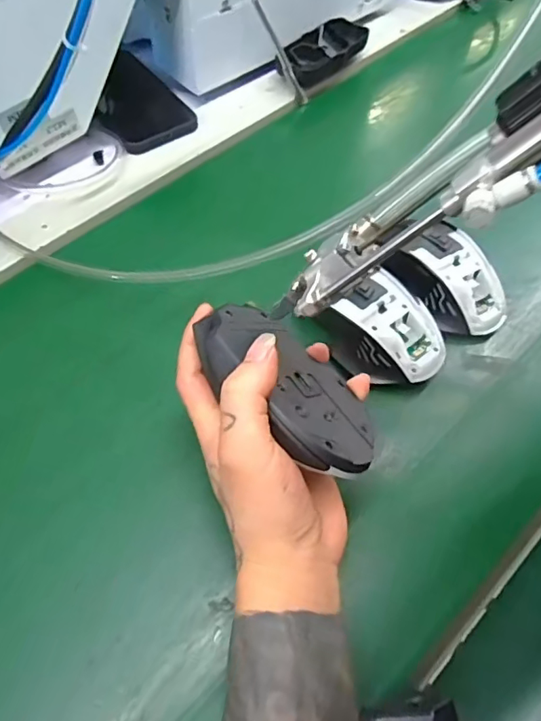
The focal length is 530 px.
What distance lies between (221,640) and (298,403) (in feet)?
0.473

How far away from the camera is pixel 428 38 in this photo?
0.640 meters

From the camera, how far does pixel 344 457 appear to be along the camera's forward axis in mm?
248

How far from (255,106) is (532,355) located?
36.5 cm

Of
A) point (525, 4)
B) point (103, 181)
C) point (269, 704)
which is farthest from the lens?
point (525, 4)

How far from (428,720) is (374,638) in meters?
0.093

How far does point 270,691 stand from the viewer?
22.0 centimetres

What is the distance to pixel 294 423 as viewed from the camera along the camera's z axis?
9.78 inches

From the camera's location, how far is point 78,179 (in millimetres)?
479

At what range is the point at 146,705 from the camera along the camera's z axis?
276 millimetres

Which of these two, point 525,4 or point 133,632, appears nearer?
point 133,632

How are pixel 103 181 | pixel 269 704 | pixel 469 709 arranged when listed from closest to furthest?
pixel 269 704 → pixel 469 709 → pixel 103 181

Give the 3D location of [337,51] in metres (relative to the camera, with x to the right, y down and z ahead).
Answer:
(0.070, -0.334, 0.581)

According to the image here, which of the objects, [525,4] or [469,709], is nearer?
[469,709]

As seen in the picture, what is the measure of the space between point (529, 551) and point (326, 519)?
137mm

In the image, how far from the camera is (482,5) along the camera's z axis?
666 millimetres

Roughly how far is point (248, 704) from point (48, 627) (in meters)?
0.139

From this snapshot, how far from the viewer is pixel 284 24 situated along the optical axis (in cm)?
53.9

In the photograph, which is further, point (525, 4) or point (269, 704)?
point (525, 4)

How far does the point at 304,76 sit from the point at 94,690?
0.548 m

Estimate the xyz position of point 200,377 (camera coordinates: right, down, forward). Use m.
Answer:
(-0.040, 0.010, 0.291)

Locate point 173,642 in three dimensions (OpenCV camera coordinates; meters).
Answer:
(-0.055, 0.158, 0.293)

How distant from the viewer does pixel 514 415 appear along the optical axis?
1.276 feet
